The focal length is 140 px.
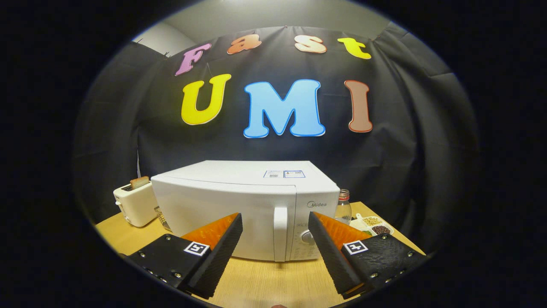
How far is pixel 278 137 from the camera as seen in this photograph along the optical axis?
1.871 feet

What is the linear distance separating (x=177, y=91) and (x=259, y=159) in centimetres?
72.7

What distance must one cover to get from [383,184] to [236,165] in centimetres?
65.1

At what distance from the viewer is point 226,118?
589mm

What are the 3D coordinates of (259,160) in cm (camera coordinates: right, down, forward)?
(-7.8, 0.3, 59.0)

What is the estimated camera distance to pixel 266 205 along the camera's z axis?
0.641 feet

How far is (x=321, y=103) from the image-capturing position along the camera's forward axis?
533 millimetres

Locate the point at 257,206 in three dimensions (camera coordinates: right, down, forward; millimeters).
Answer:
(-29, 80, 196)

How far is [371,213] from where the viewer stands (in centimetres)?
42.1

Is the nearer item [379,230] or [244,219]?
[244,219]

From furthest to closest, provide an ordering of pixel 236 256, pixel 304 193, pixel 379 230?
pixel 379 230 > pixel 236 256 > pixel 304 193

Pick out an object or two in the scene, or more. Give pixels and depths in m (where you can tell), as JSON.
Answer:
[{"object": "white toaster", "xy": [134, 207]}, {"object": "clear bottle", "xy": [343, 207]}, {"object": "control knob", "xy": [306, 237], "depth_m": 0.206}, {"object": "white microwave", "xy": [243, 205], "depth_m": 0.197}, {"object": "wooden table", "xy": [265, 282]}]

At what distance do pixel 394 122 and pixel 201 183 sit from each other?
792 mm

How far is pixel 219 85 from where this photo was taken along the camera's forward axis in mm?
580

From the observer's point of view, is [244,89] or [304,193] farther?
[244,89]

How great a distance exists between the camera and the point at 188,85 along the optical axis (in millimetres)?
593

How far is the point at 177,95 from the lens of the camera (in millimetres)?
599

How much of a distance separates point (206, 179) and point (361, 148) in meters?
0.595
